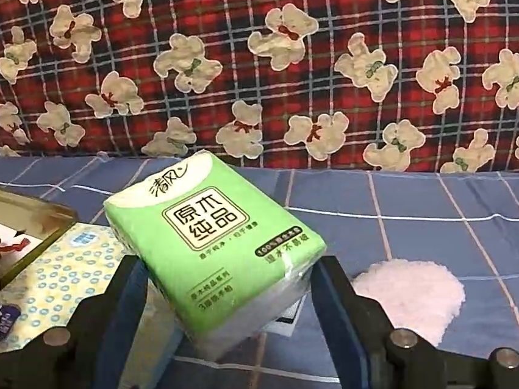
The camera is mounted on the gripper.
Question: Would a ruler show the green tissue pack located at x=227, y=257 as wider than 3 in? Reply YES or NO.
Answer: NO.

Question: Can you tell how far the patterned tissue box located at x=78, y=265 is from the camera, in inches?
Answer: 7.6 in.

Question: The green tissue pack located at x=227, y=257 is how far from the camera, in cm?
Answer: 10.9 cm.

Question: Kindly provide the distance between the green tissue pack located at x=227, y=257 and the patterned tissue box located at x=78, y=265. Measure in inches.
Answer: 4.7 in.

